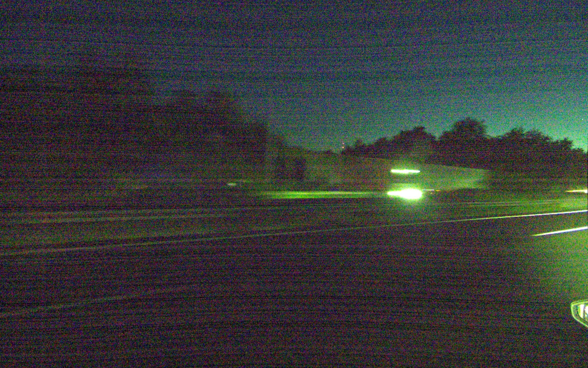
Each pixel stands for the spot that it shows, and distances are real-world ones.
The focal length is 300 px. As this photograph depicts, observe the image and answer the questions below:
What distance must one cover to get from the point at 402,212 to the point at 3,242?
14.5 metres

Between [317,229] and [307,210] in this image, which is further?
[307,210]

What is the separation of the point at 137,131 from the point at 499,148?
78115 mm

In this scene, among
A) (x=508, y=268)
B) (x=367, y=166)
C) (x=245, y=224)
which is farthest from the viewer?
(x=367, y=166)

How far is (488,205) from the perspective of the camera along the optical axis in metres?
19.2

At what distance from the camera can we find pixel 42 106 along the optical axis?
26.3 meters

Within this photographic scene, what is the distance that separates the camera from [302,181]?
36.8 meters

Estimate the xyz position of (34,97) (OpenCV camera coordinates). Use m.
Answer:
(-23.39, -7.57, 26.95)

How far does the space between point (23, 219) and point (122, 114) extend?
25.6m

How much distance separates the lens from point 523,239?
917 cm

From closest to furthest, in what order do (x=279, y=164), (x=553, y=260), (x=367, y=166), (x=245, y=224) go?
(x=553, y=260)
(x=245, y=224)
(x=279, y=164)
(x=367, y=166)

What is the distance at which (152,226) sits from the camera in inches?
355

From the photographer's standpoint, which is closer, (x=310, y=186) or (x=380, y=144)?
(x=310, y=186)

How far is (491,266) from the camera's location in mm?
5862

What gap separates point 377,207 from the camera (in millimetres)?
14377

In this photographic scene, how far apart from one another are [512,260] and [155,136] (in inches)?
1254

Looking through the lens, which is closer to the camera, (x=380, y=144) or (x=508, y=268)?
(x=508, y=268)

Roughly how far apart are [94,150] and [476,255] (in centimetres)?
3174

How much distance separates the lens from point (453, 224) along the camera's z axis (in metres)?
12.9

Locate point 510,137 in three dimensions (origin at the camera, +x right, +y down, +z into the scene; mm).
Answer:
(55397, -12060, 77800)

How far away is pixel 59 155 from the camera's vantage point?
88.2 feet

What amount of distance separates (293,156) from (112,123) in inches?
826

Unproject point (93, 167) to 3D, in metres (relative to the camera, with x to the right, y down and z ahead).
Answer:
(-19.11, -1.66, 28.47)
